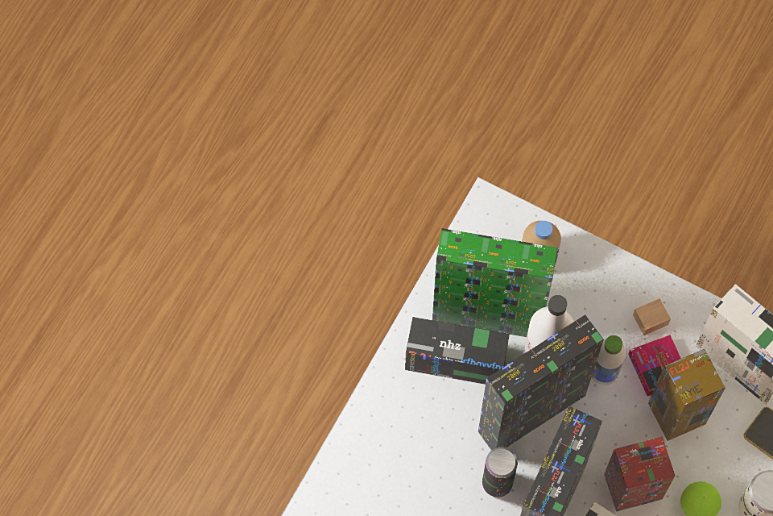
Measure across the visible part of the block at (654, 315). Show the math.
True span ≈ 5.5 cm
Edges: (638, 323), (665, 310)
Span in pixels = √((665 − 638)² + (323 − 310)²) = 30 px
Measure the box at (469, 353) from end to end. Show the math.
True span ≈ 16.7 cm
Edges: (408, 343), (504, 360)
Span in pixels = √((504 − 408)² + (360 − 343)²) = 97 px
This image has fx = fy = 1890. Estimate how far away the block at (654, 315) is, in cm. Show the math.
Distance from the camera = focal length × true span / span in pixels = 1890 × 5.5 / 30 = 346.5 cm
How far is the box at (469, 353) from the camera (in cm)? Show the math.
Distance from the camera = focal length × true span / span in pixels = 1890 × 16.7 / 97 = 325.4 cm
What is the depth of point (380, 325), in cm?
427.4
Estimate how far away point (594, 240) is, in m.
3.42
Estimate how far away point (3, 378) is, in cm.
422.8
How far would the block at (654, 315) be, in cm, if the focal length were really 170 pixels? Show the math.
Distance from the camera = focal length × true span / span in pixels = 170 × 5.5 / 30 = 31.2 cm
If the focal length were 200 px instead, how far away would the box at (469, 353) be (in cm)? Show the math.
Distance from the camera = focal length × true span / span in pixels = 200 × 16.7 / 97 = 34.4 cm
